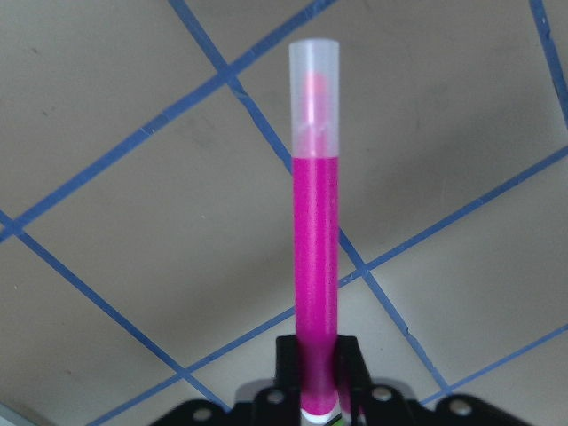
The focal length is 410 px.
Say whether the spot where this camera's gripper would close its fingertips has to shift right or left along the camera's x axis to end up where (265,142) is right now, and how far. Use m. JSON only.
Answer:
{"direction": "left", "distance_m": 0.029}

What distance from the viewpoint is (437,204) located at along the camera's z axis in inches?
16.15

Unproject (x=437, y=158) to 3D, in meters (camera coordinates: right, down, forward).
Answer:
(0.143, -0.051, 0.387)

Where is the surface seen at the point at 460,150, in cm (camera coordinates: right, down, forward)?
(16.3, -5.9, 38.6)

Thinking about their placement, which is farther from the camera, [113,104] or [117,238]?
[117,238]

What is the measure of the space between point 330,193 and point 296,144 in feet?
0.068

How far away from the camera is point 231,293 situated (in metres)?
0.435

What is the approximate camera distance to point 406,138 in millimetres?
375

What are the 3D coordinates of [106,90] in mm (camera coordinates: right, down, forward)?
(-143, -98, 330)

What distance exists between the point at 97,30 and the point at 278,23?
137 millimetres

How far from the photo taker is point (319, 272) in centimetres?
14.4

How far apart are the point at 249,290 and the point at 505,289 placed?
29.1cm

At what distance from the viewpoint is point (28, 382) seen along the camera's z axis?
0.463 metres

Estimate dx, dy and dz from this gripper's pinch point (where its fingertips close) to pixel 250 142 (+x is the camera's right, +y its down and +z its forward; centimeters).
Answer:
(-4.3, -12.0, 20.1)

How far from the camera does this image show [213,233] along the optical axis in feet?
1.312

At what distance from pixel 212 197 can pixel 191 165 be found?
3.6 centimetres

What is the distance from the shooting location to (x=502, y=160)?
395 millimetres

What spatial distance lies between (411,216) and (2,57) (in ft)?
1.235

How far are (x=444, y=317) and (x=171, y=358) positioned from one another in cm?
31.7

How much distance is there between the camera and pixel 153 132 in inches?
13.76

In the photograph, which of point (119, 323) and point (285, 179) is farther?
point (119, 323)

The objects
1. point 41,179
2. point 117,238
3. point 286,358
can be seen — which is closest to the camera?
point 286,358

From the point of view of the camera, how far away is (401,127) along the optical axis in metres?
0.370

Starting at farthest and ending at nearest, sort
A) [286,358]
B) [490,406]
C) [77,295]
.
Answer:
[77,295] → [286,358] → [490,406]

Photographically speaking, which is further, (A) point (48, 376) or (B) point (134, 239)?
(A) point (48, 376)

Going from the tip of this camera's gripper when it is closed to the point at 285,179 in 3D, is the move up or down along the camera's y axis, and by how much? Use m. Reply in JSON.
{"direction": "up", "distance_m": 0.089}

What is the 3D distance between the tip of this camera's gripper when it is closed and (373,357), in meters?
0.371
